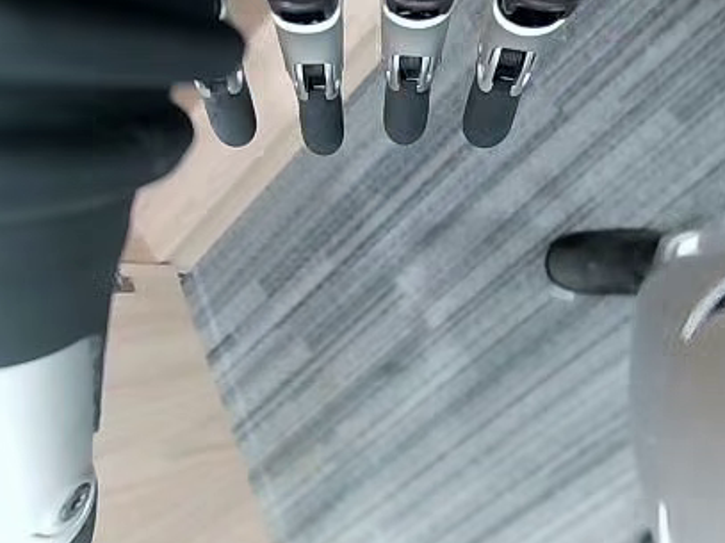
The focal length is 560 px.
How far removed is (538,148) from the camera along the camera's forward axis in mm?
607

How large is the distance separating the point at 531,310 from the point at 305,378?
27.4 centimetres

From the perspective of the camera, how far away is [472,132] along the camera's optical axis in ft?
0.587

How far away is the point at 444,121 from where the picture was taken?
637mm

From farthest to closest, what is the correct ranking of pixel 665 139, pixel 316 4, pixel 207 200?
1. pixel 207 200
2. pixel 665 139
3. pixel 316 4

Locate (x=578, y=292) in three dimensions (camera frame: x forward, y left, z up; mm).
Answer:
(597, -212, -22)

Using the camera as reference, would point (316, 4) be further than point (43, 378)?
Yes

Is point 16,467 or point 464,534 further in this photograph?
point 464,534

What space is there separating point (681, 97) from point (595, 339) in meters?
0.240

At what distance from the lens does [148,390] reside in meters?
0.564

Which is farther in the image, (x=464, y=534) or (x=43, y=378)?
(x=464, y=534)

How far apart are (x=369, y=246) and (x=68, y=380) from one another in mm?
616

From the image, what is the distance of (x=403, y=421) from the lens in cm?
65.4

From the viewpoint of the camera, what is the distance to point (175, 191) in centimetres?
68.2

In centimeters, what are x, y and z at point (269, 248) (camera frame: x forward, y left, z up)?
(70.8, 11.9, 2.9)

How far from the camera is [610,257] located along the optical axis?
568 mm

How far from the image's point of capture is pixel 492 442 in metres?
0.624

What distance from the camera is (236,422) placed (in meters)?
0.725

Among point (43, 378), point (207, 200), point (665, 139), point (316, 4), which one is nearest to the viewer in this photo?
point (43, 378)

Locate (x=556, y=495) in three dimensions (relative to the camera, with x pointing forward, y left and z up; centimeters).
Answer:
(60.5, -19.4, -22.9)

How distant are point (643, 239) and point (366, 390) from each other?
0.326 metres

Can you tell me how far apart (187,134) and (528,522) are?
64.8 centimetres

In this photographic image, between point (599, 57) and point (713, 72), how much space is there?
0.317 ft
